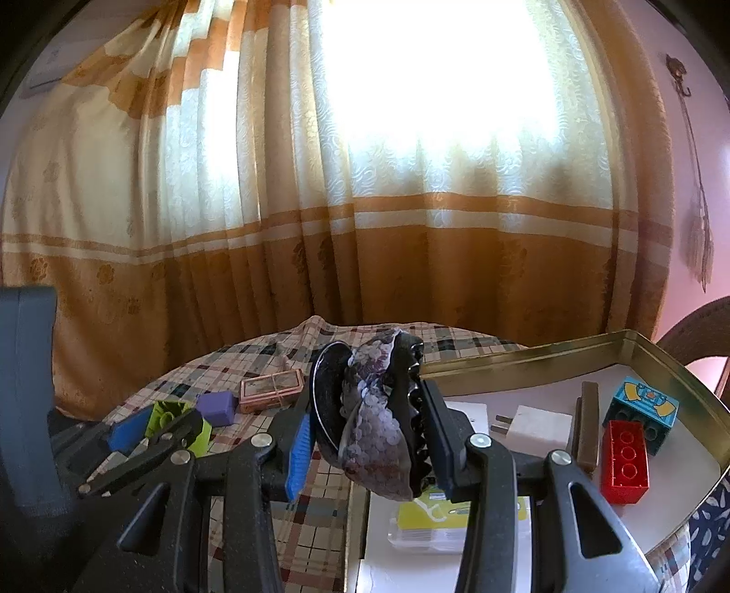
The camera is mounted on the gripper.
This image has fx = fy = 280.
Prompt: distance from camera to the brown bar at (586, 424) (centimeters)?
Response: 14.2 cm.

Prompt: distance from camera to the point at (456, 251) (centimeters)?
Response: 49.0 cm.

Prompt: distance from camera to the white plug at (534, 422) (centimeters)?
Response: 16.7 cm.

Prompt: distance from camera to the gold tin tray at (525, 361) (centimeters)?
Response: 21.9 cm.

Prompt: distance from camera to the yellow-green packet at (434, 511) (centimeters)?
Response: 11.8 cm.

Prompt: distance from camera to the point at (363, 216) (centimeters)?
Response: 54.2 cm.

